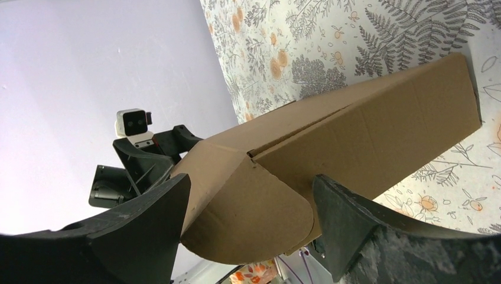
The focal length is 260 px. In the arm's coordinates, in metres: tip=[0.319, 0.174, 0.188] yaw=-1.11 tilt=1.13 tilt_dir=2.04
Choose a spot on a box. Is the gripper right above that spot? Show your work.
Box: pixel (364, 132)
Where the gripper would land: (251, 176)
Offset right in the picture ≈ 0.004 m
Offset up in the picture ≈ 0.004 m
Picture right, in the arm's axes = (cos(yaw), sin(yaw)) = (cos(-1.11), sin(-1.11)) = (0.445, -0.896)
Picture up, in the arm's axes = (-sin(yaw), cos(yaw)) = (0.896, 0.445)
Move = offset right * picture right + offset up * picture up = 0.004 * (0.445, -0.896) + 0.004 * (0.896, 0.445) = (0.005, -0.002) m
Goal = tip + move = (0.319, 0.174) + (0.005, -0.002) = (0.324, 0.172) m
Length of the move = sqrt(0.005^2 + (-0.002)^2) = 0.005 m
Lined up (within 0.02 m)? 0.005 < 0.02, so yes
